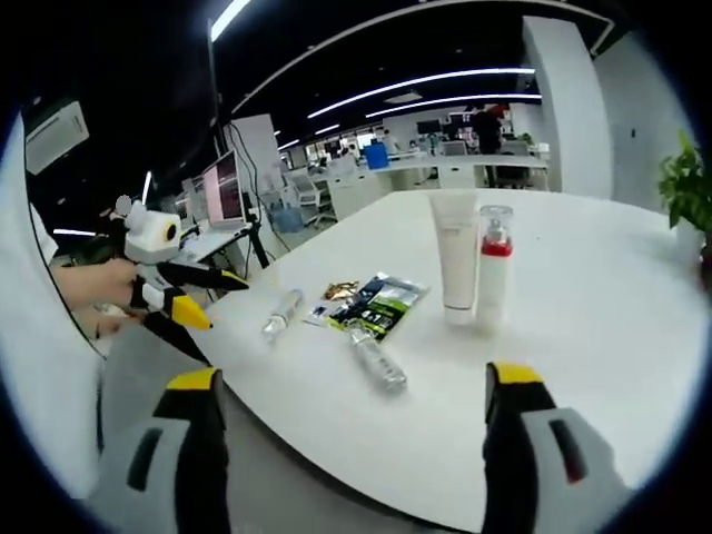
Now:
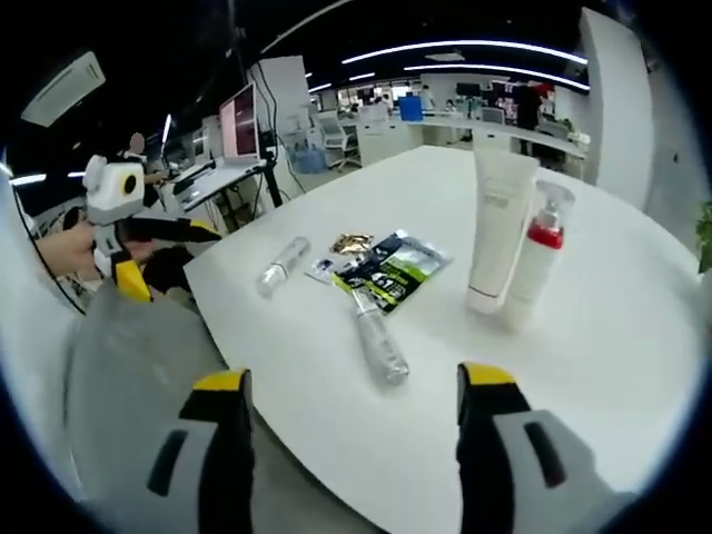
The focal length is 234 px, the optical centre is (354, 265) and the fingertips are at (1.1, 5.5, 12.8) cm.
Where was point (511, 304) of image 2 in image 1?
[482, 311]
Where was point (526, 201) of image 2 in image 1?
[475, 226]
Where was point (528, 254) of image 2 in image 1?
[486, 267]
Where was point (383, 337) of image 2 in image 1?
[379, 357]
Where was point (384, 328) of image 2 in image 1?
[378, 351]
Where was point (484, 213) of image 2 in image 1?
[444, 243]
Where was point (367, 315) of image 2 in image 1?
[362, 344]
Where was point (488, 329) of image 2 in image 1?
[469, 338]
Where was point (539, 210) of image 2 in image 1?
[486, 230]
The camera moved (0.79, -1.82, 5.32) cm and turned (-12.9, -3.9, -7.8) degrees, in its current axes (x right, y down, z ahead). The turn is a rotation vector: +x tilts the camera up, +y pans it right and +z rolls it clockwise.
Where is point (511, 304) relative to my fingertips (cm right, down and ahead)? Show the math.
Match in image 1: (482, 311)
Lens distortion: too large to triangulate
Estimated depth ≈ 21.1 cm
Right of the camera ≈ 17.2 cm
Down from the camera ≈ 4.2 cm
Offset = (right, down, depth) − fingertips = (17.2, 4.2, 21.1) − (1.1, 5.5, 12.8) = (16.1, -1.3, 8.3) cm
Is that point where the fingertips would close? no
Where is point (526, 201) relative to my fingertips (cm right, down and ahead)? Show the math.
Match in image 1: (475, 226)
Lens distortion: too large to triangulate
Estimated depth ≈ 15.8 cm
Right of the camera ≈ 15.1 cm
Down from the camera ≈ -5.6 cm
Offset = (right, down, depth) − fingertips = (15.1, -5.6, 15.8) − (1.1, 5.5, 12.8) = (14.0, -11.1, 3.0) cm
Is that point where the fingertips would close? no
